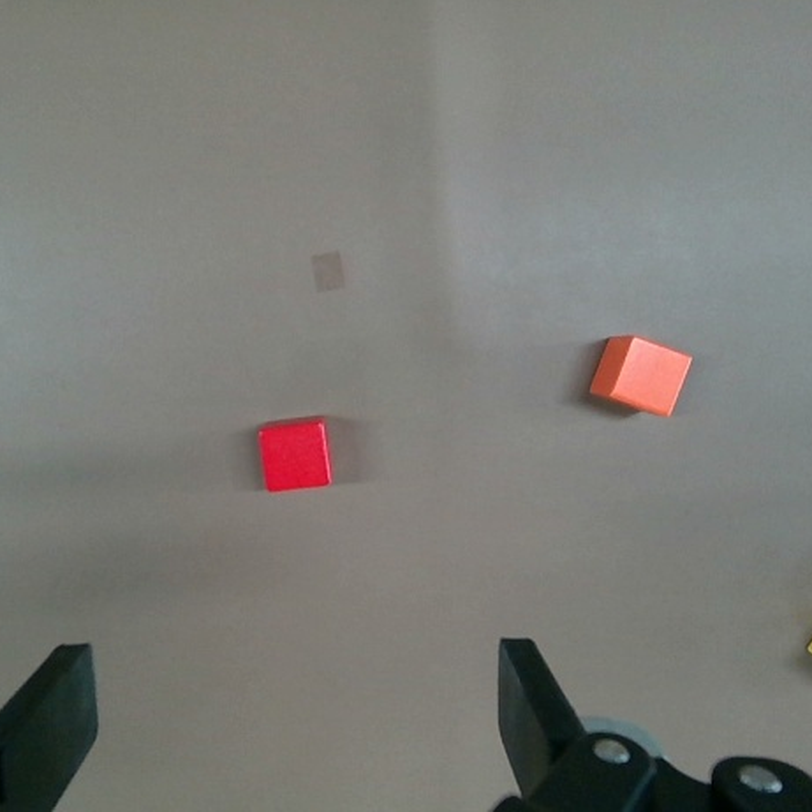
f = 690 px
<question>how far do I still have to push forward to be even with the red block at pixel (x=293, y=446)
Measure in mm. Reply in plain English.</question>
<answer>Along the gripper's pointing direction, the red block at pixel (x=293, y=446) lies ahead of the fingertips by 353 mm.</answer>
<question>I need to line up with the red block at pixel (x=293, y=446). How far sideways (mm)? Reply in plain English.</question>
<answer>I need to move sideways to line up with the red block at pixel (x=293, y=446), and the move is 28 mm left.</answer>
